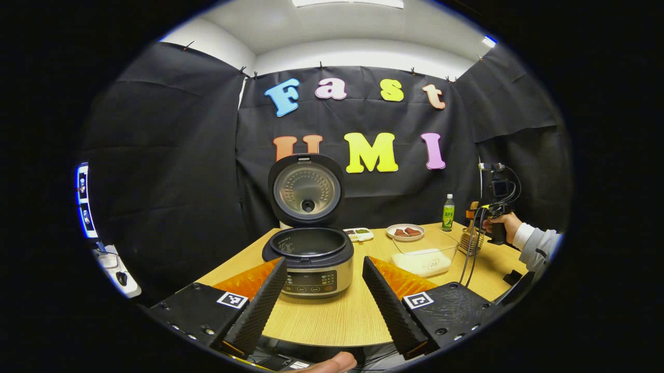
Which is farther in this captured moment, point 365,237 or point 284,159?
point 365,237

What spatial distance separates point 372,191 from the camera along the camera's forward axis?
39.43 inches

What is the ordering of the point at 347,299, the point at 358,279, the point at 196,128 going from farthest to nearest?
the point at 196,128
the point at 358,279
the point at 347,299

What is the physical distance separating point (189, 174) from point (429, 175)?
1.433 m

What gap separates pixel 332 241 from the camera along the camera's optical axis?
1.550 ft

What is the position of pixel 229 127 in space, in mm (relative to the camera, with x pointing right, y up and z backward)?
(-679, 464, -880)

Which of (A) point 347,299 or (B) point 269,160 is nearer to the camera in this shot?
(A) point 347,299

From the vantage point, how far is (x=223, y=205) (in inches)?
34.24

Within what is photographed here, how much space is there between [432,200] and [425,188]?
0.107 meters

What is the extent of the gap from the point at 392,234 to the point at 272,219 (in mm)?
750

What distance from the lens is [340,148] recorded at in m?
1.007

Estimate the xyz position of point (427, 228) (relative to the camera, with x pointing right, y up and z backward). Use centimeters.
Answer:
(53.3, -24.8, -79.1)

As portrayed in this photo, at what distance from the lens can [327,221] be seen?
0.515m

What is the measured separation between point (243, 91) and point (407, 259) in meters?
1.483

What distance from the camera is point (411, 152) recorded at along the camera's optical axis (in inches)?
37.50

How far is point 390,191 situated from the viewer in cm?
99.1

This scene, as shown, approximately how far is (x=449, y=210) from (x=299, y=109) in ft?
3.732

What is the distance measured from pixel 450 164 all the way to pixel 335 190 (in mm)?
909

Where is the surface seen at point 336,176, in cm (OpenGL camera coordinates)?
(1.5, 3.9, -47.1)

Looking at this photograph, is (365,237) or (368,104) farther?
(368,104)

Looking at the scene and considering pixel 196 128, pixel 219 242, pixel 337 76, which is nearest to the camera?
pixel 196 128

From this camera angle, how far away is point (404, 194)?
98.0cm

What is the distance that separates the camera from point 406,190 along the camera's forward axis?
971 mm
